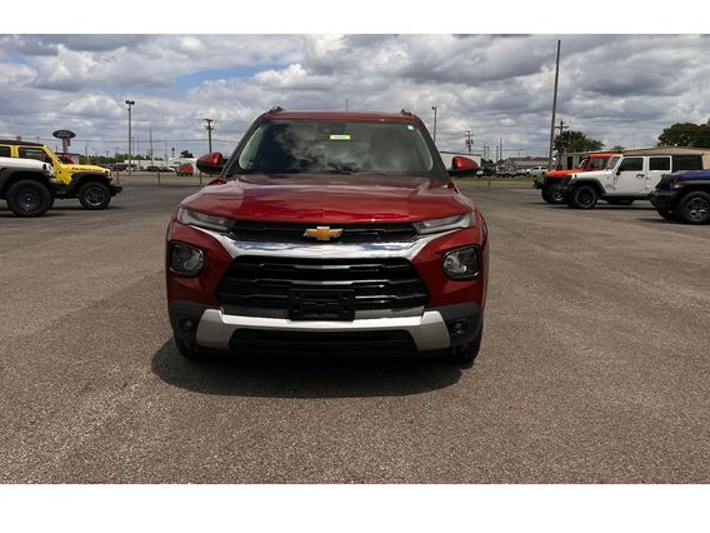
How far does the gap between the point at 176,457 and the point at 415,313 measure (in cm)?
137

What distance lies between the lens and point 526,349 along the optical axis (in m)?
4.53

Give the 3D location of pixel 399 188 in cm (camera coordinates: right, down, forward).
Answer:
(28, -49, 388)

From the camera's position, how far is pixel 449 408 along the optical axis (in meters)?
3.38

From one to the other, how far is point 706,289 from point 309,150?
4917mm

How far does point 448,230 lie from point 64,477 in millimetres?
2184

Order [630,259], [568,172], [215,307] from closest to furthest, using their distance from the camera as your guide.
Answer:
1. [215,307]
2. [630,259]
3. [568,172]

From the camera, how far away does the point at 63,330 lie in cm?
499

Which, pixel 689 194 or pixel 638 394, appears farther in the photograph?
pixel 689 194

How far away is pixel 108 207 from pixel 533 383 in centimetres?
1963

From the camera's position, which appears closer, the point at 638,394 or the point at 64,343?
the point at 638,394

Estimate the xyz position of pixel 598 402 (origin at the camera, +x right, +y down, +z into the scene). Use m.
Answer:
(1.36, 0.76, 3.49)

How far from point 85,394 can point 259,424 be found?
1.13 m

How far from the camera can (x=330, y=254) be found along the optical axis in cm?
324

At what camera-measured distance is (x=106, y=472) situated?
266 centimetres

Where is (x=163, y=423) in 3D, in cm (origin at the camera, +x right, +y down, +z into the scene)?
(-96, 78, 316)

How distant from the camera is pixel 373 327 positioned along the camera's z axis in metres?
3.24

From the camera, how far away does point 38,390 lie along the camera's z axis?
11.9 ft

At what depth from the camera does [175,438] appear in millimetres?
2988

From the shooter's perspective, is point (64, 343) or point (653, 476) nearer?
point (653, 476)

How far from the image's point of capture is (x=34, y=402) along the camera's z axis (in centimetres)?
346

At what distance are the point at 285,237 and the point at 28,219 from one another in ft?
49.0

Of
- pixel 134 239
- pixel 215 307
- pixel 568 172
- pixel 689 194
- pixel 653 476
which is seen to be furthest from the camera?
pixel 568 172
